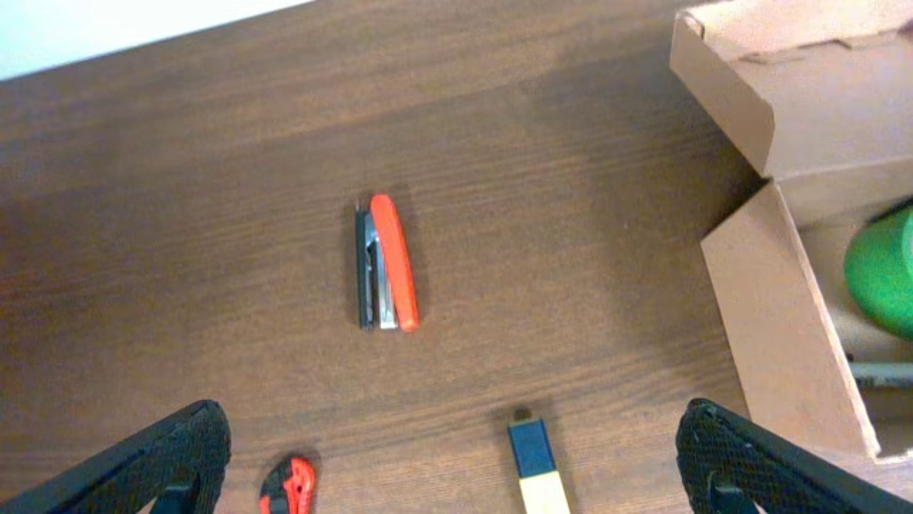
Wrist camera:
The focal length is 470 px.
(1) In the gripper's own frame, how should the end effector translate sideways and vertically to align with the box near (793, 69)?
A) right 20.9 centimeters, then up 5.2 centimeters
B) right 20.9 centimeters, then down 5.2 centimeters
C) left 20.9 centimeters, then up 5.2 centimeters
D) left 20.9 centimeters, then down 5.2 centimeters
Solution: A
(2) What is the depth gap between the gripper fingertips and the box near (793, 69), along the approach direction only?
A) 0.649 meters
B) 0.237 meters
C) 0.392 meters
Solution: B
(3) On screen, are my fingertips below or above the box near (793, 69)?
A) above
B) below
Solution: B
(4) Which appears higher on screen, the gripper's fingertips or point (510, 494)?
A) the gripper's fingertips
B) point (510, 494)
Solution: A
